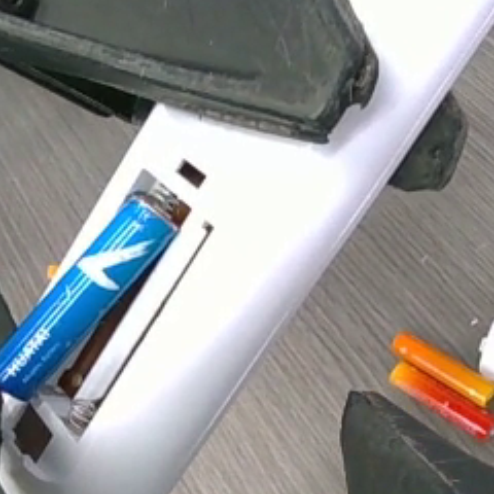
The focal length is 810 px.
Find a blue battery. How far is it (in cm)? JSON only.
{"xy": [89, 297], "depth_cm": 13.8}
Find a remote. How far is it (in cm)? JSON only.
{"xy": [346, 163], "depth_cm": 12.1}
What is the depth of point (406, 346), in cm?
31.2
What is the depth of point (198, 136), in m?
0.134
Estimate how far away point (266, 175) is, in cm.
12.6
